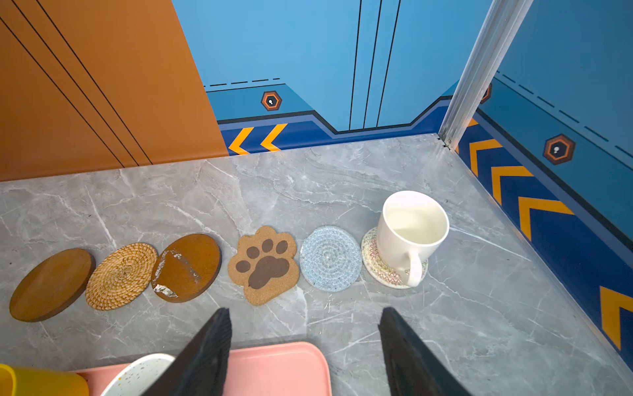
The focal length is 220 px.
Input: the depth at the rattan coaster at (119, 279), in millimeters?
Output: 366 millimeters
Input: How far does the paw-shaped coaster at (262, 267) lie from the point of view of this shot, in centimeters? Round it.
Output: 37 centimeters
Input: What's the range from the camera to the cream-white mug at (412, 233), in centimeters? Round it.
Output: 35 centimeters
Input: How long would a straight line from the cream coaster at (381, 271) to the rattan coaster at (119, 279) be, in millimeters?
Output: 427 millimeters
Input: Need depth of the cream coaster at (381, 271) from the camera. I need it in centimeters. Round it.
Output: 35 centimeters
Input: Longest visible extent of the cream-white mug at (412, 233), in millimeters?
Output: 108 millimeters
